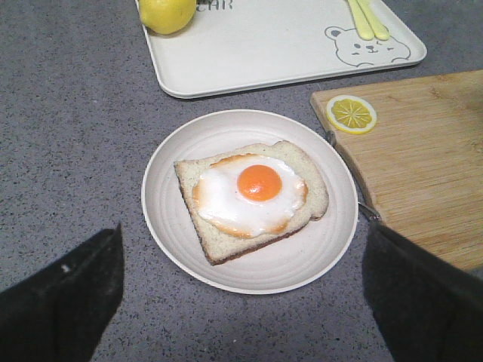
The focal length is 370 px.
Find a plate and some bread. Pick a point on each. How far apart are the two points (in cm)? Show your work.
Plate: at (290, 263), depth ≈ 32.2 cm
Bread: at (222, 246), depth ≈ 31.2 cm
Offset in the image plane ≈ 6.1 cm
Depth offset = 32.2 − 31.2 = 1.0 cm
Straight-line distance = √(offset in the image plane² + depth offset²) = √(6.1² + 1.0²) = 6.2 cm
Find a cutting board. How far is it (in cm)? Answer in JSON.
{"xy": [416, 166], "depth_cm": 39.3}
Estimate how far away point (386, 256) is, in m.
0.091
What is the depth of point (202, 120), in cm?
38.4
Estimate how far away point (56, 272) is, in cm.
7.8
